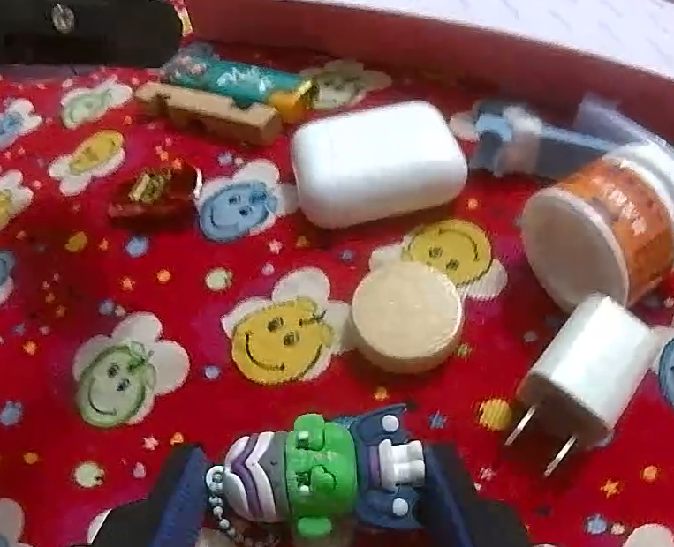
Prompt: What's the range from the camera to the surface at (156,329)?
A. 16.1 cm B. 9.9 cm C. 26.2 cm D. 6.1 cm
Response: A

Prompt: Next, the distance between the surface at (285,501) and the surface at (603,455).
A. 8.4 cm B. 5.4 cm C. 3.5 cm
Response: A

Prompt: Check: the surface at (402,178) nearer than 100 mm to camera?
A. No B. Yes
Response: A

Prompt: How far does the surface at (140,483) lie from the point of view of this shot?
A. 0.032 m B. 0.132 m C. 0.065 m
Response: B

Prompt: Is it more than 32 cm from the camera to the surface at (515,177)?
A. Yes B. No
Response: B

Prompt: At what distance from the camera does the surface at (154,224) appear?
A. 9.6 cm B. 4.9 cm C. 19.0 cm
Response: C

